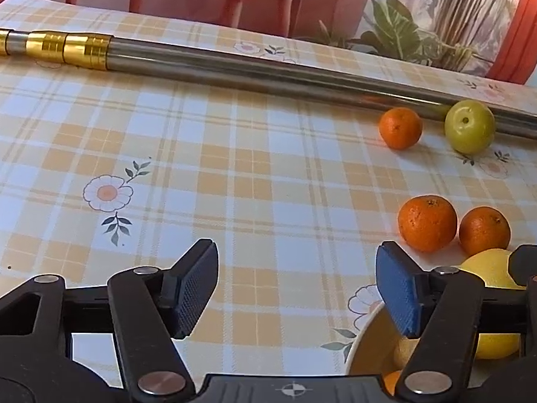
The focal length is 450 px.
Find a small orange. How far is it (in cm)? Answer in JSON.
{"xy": [429, 218], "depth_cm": 27.2}
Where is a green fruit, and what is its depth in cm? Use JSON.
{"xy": [469, 124], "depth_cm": 36.9}
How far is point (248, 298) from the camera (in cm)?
23.0
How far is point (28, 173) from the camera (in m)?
0.26
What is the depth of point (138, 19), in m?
0.46
